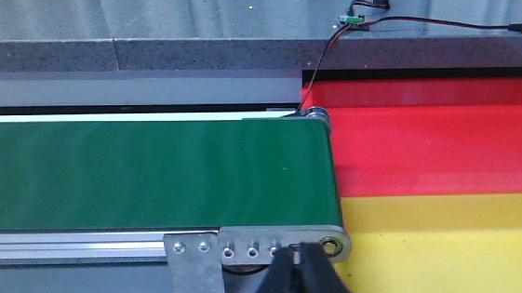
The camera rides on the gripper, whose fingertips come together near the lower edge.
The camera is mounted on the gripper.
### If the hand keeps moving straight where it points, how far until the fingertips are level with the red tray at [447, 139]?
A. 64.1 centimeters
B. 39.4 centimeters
B

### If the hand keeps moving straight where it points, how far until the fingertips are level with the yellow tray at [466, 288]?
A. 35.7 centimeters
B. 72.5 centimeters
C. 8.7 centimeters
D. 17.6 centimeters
D

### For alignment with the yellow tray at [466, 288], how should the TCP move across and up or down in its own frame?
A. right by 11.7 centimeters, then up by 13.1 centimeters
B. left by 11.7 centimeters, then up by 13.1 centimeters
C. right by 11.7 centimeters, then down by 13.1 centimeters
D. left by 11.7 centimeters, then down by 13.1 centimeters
C

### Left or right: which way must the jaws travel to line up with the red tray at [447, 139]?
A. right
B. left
A

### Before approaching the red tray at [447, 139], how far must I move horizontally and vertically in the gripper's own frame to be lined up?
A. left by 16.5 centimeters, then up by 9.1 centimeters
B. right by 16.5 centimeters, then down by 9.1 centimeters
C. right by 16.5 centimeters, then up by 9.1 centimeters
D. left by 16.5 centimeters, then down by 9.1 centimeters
B

